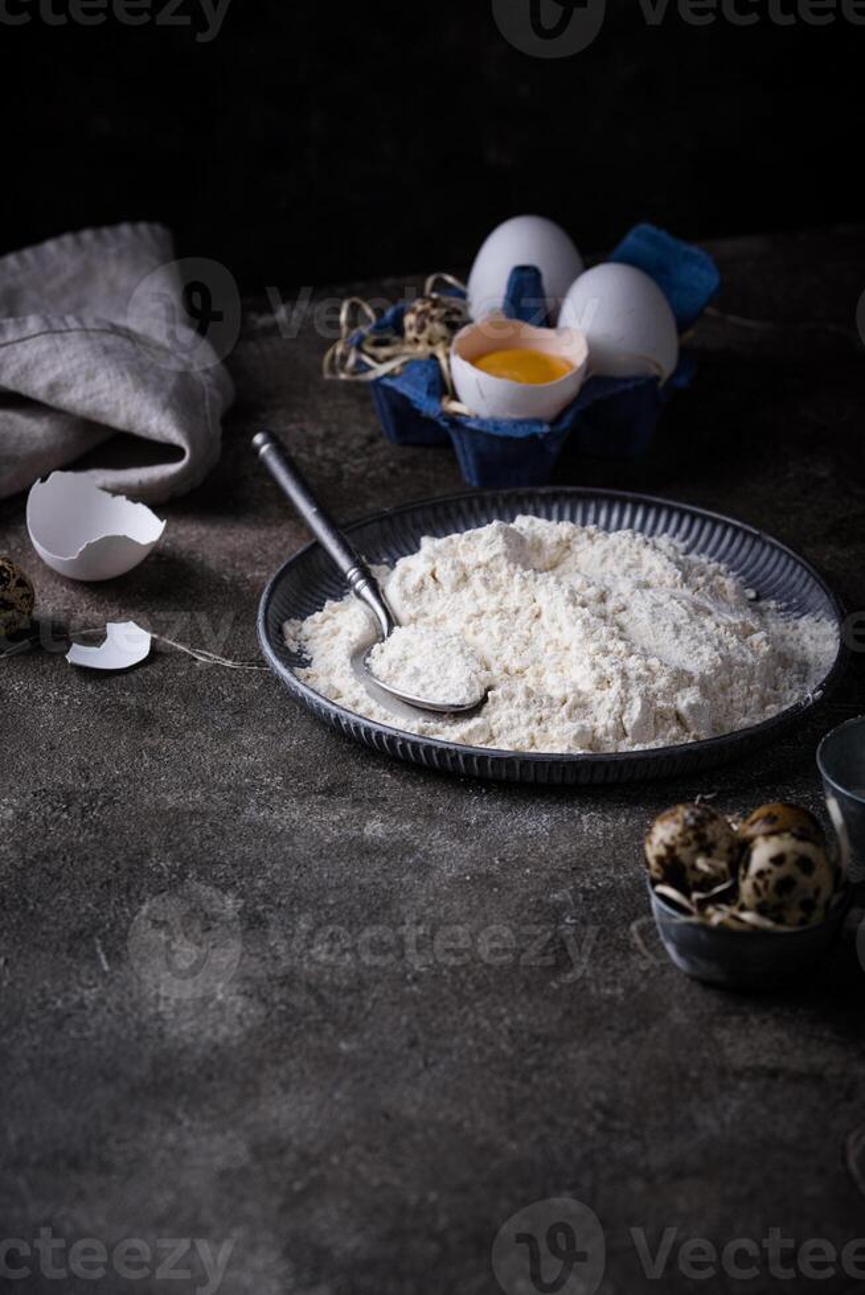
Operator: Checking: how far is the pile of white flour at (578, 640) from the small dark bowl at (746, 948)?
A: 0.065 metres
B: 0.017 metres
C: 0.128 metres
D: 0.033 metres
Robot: C: 0.128 metres
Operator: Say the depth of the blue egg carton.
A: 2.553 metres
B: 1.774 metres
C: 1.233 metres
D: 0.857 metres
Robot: D: 0.857 metres
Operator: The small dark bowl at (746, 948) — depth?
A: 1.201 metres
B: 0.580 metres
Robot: B: 0.580 metres
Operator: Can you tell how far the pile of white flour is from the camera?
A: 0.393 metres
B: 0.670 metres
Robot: B: 0.670 metres
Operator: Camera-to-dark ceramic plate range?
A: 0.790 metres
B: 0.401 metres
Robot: A: 0.790 metres
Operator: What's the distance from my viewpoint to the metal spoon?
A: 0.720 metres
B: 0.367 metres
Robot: A: 0.720 metres
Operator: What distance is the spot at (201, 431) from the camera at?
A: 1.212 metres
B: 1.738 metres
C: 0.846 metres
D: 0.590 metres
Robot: C: 0.846 metres
